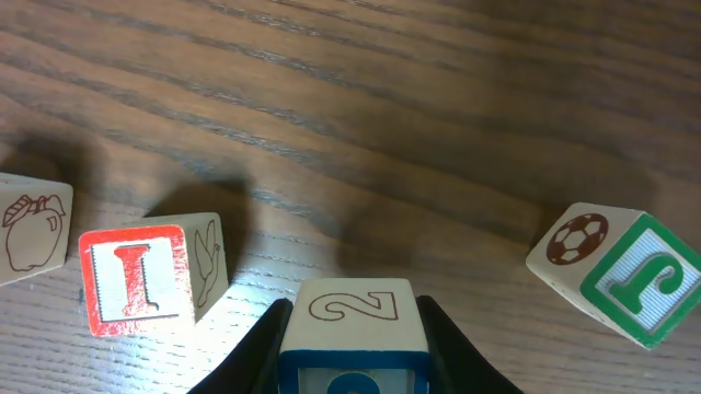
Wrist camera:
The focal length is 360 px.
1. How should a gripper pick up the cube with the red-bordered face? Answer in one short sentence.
Close gently on two opposite sides and lift it straight up.
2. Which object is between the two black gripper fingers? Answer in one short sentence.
The block with the outlined number 2 on its top is between the fingers.
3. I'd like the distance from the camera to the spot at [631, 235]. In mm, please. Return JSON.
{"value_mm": 99}
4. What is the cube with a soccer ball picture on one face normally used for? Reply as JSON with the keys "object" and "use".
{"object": "toy letter block", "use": "playing, stacking and learning letters"}
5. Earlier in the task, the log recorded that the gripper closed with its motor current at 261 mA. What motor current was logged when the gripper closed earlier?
261 mA
